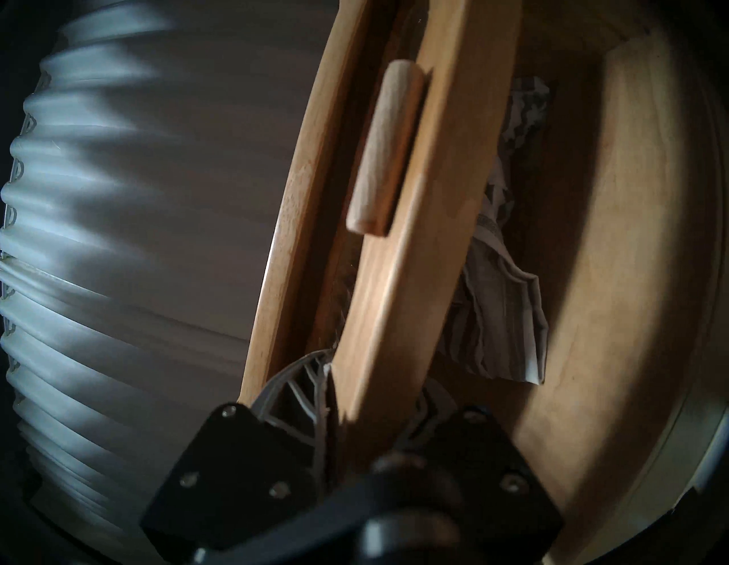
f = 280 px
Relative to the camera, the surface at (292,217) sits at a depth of 5.7 in.
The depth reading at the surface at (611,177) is 6.4 in.
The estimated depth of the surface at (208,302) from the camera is 37.9 in.
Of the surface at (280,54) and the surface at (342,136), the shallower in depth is the surface at (342,136).
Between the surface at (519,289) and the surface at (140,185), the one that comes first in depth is the surface at (519,289).
